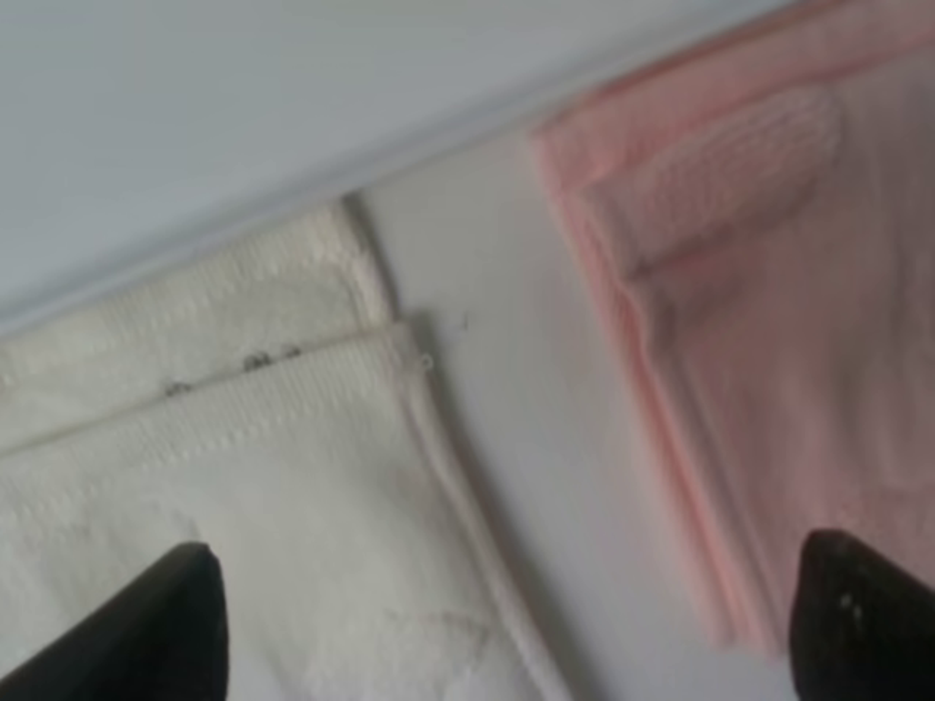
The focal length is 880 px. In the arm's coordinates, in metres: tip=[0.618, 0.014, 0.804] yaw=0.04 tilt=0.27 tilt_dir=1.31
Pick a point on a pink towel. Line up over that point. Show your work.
Pink towel: pixel (775, 367)
Going straight down, the gripper lands at: (468, 464)
Error right in the picture ≈ 0.062 m
Error up in the picture ≈ 0.019 m
Picture right, in the arm's axes = (cos(yaw), sin(yaw)) = (cos(0.04), sin(0.04)) = (0.999, 0.040)
Picture up, in the arm's axes = (-sin(yaw), cos(yaw)) = (-0.040, 0.999)
Move = error right · picture right + error up · picture up = 0.062 · (0.999, 0.040) + 0.019 · (-0.040, 0.999) = (0.061, 0.021) m
Target = tip + move = (0.618, 0.014) + (0.061, 0.021) = (0.679, 0.035) m
Length of the move = √(0.061² + 0.021²) = 0.065 m
Lined up already (within 0.02 m)? 0.065 ≥ 0.02, so no
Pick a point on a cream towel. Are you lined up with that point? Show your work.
Cream towel: pixel (265, 498)
Going straight down, the gripper lands at: (468, 464)
Error right in the picture ≈ -0.041 m
Error up in the picture ≈ -0.005 m
Picture right, in the arm's axes = (cos(yaw), sin(yaw)) = (cos(0.04), sin(0.04)) = (0.999, 0.040)
Picture up, in the arm's axes = (-sin(yaw), cos(yaw)) = (-0.040, 0.999)
Move = error right · picture right + error up · picture up = -0.041 · (0.999, 0.040) + (-0.005) · (-0.040, 0.999) = (-0.041, -0.007) m
Target = tip + move = (0.618, 0.014) + (-0.041, -0.007) = (0.577, 0.007) m
Length of the move = √((-0.041)² + (-0.007)²) = 0.042 m
Lined up (within 0.02 m)? 0.042 ≥ 0.02, so no
